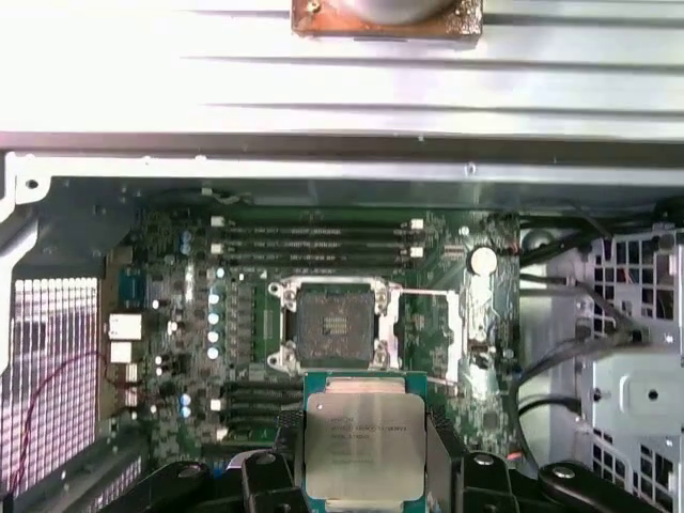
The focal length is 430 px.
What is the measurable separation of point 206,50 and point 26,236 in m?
0.23

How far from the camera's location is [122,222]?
272 mm

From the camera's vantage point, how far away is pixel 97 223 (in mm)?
245

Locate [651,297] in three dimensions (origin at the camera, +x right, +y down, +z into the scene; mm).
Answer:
(204, 24, 274)

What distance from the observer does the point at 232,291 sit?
32.6 centimetres

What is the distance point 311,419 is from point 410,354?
188 mm

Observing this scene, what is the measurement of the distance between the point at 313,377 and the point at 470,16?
0.33 m

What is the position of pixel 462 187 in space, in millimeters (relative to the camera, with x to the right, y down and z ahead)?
(60, -36, 208)

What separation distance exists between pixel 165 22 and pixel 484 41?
270 mm

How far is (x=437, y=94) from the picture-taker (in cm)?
35.5

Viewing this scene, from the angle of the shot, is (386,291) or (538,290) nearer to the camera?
(386,291)

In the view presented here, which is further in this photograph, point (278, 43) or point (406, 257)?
point (278, 43)

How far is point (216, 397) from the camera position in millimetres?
323

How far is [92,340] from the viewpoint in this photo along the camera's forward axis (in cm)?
28.4

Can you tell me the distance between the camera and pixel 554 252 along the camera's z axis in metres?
0.34

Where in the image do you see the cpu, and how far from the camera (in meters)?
(362, 442), 0.151 meters

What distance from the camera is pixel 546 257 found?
1.112 feet

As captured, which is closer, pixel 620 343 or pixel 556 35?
pixel 620 343
